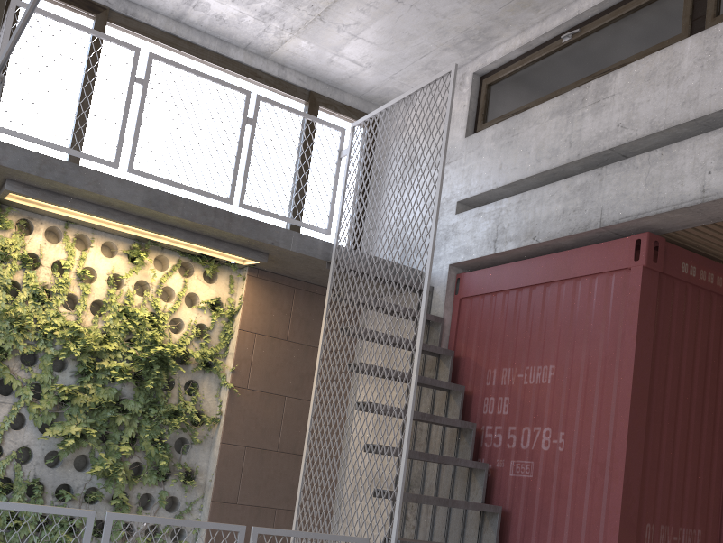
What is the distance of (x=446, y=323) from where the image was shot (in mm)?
6678

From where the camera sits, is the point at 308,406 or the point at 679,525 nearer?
the point at 679,525

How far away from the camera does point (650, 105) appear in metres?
5.38

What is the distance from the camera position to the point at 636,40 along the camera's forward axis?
228 inches

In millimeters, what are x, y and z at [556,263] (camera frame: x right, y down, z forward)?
(1410, -46, 5844)

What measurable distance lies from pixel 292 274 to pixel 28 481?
282cm

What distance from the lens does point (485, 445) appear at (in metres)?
5.98

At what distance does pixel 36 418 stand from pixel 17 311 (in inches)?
33.6

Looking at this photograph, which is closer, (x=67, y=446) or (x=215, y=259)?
(x=67, y=446)

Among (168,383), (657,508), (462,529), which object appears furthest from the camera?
(168,383)

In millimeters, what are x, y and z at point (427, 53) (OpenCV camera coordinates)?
(575, -1898, 7261)

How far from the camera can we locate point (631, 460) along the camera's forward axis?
490cm

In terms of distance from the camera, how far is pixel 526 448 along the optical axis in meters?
5.62

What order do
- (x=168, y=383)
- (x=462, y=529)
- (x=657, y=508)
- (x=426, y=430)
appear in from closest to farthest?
1. (x=657, y=508)
2. (x=462, y=529)
3. (x=426, y=430)
4. (x=168, y=383)

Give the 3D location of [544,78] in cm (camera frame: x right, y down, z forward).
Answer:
(144, -151, 652)

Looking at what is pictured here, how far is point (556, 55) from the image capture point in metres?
6.48

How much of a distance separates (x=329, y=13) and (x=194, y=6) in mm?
1177

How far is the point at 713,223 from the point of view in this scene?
516 cm

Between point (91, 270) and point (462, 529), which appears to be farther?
point (91, 270)

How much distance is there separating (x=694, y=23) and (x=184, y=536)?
5.45 metres

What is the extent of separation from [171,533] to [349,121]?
433 centimetres

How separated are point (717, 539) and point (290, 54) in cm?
538

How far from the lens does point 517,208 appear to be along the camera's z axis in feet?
20.4
